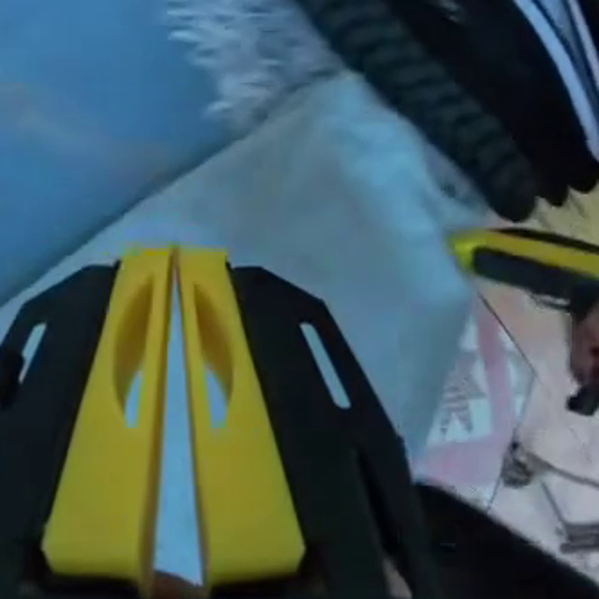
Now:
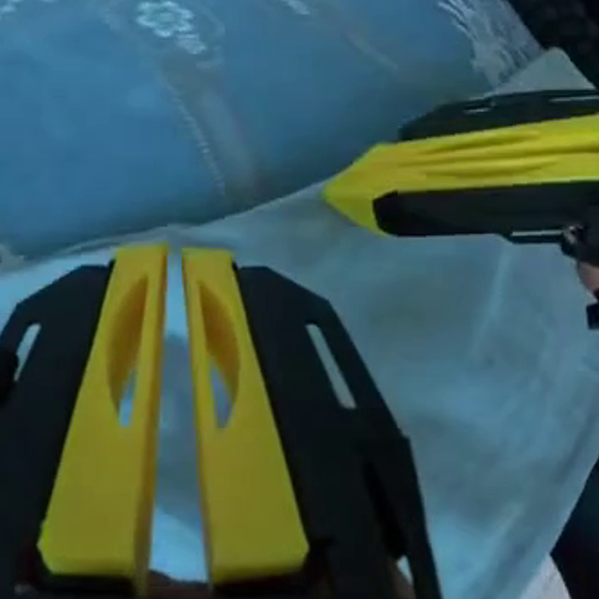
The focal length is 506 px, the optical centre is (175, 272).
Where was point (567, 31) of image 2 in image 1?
[360, 37]
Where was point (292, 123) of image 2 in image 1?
out of view
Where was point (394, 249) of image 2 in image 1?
out of view
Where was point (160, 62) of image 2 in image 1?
out of view
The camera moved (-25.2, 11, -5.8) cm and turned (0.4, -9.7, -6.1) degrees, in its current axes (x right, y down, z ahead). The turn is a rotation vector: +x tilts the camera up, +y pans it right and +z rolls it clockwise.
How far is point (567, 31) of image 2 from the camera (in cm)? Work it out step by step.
In image 1: (360, 37)
Lens distortion: too large to triangulate
Depth by eye ≈ 61.5 cm
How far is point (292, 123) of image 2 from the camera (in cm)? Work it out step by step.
In image 1: out of view, so can't triangulate
Depth by eye ≈ 44.5 cm
